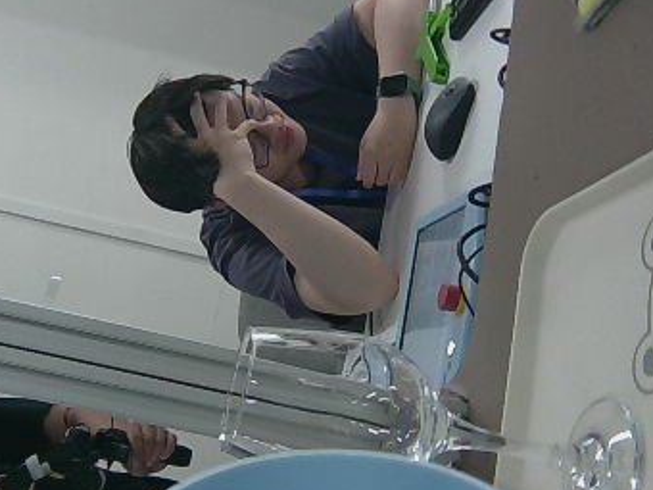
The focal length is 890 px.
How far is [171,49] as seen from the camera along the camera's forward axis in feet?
8.894

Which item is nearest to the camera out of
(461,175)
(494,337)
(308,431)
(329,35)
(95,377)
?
(308,431)

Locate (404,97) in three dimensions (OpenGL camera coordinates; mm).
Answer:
(116, 222, -1359)

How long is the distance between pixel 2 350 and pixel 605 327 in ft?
1.236

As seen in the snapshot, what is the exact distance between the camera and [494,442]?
0.524 metres

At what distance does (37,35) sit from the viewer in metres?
2.625

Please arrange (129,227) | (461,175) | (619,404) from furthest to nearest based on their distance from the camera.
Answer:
(129,227) → (461,175) → (619,404)

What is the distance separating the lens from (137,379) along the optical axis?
59.5cm

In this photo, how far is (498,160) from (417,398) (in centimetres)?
33.7

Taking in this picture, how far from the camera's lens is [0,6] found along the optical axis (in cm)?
262.1

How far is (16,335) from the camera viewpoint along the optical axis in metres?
0.584

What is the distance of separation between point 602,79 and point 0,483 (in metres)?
0.952

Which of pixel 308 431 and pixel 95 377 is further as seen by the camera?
pixel 95 377

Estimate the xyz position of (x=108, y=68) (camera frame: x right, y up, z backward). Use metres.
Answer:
(-0.654, 0.530, -2.651)

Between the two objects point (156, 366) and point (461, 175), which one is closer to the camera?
point (156, 366)

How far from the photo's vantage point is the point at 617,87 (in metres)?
0.557

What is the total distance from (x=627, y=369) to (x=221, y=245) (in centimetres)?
103.3

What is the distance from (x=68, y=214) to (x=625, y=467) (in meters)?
2.256

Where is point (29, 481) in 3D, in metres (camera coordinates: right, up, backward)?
(-0.400, -0.319, -1.179)

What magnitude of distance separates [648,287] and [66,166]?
2.289 metres

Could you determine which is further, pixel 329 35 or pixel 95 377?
pixel 329 35

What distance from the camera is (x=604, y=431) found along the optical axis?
1.551 ft

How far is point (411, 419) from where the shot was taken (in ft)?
1.399
